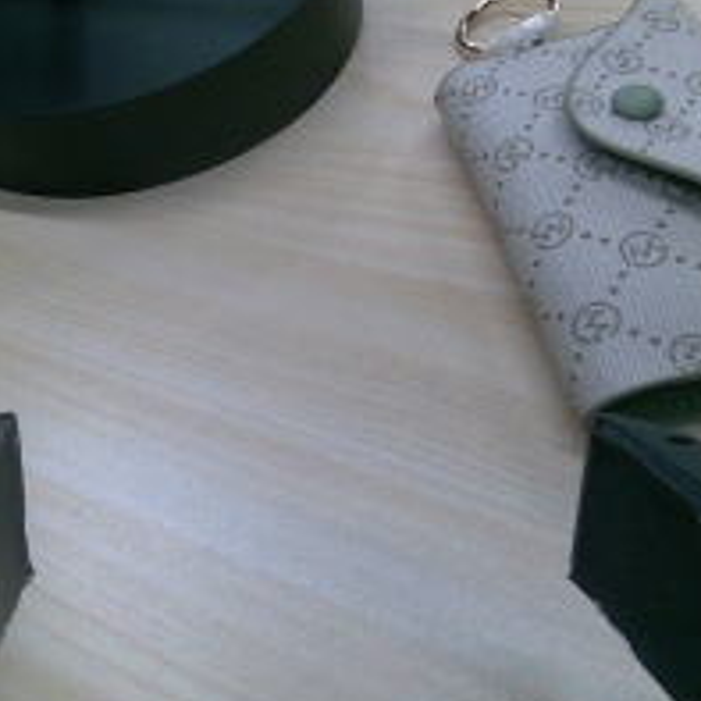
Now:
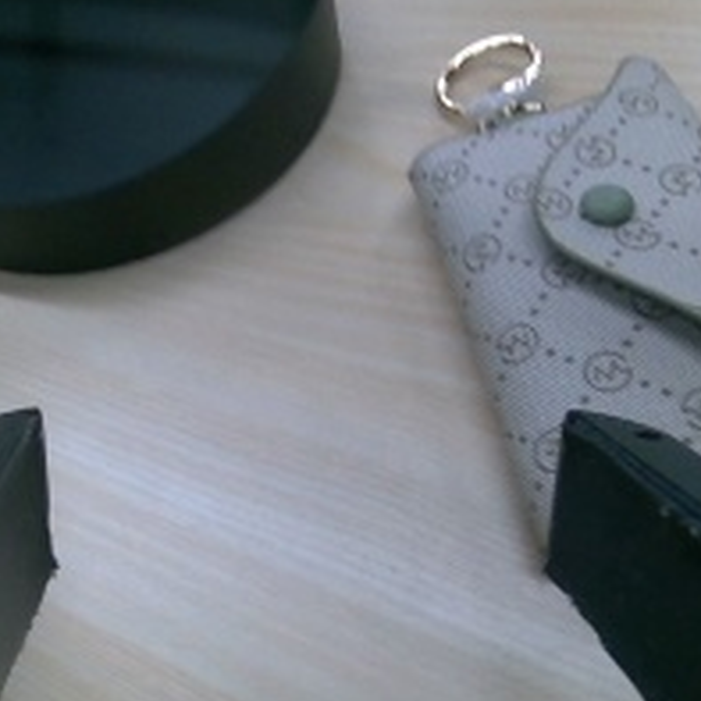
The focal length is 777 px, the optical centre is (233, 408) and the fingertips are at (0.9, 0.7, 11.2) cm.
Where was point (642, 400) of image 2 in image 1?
[678, 274]
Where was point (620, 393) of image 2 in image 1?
[657, 268]
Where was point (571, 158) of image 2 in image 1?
[598, 66]
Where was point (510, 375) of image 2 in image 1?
[546, 259]
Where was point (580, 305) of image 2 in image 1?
[613, 192]
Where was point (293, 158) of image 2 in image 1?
[320, 89]
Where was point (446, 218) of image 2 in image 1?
[476, 128]
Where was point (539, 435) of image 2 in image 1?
[577, 311]
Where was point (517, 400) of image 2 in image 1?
[553, 281]
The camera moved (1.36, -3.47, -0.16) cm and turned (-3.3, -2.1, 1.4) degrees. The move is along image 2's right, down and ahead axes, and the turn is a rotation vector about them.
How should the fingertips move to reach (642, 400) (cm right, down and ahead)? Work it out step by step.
Same point in image 1: (678, 274)
Lens distortion: small
With the camera's turn undone = (678, 274) rotated by (3.3, 2.1, -1.4) degrees = (718, 212)
Disparity in y = 212 - 400 = -188 px
Pixels from centre = 212 - 408 = -196 px
Depth = (focal length * move down - pixels from centre * move ahead) / disparity = (777 * (-3.47) - (-196) * (-0.16)) / (-188) = (-2696.19 - 31.36) / (-188) = -2727.55 / (-188) = 14.5 cm
Right of the camera = (x - centre x) * depth / focal length = (642 - 233) * 14.5 / 777 = 7.6 cm
Down from the camera = (y - centre y) * depth / focal length = (400 - 408) * 14.5 / 777 = -0.1 cm
Offset = (right, down, depth) - fingertips = (7.6, -0.1, 14.5) - (0.9, 0.7, 11.2) = (6.7, -0.8, 3.3) cm
Is that point where the fingertips would close? no
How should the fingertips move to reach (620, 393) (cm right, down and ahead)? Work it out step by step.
Same point in image 1: (657, 268)
Lens distortion: small
With the camera's turn undone = (657, 268) rotated by (3.3, 2.1, -1.4) degrees = (696, 207)
Disparity in y = 207 - 393 = -186 px
Pixels from centre = 207 - 408 = -201 px
Depth = (focal length * move down - pixels from centre * move ahead) / disparity = (777 * (-3.47) - (-201) * (-0.16)) / (-186) = (-2696.19 - 32.16) / (-186) = -2728.35 / (-186) = 14.7 cm
Right of the camera = (x - centre x) * depth / focal length = (620 - 233) * 14.7 / 777 = 7.3 cm
Down from the camera = (y - centre y) * depth / focal length = (393 - 408) * 14.7 / 777 = -0.3 cm
Offset = (right, down, depth) - fingertips = (7.3, -0.3, 14.7) - (0.9, 0.7, 11.2) = (6.4, -1.0, 3.5) cm
Is that point where the fingertips would close? no
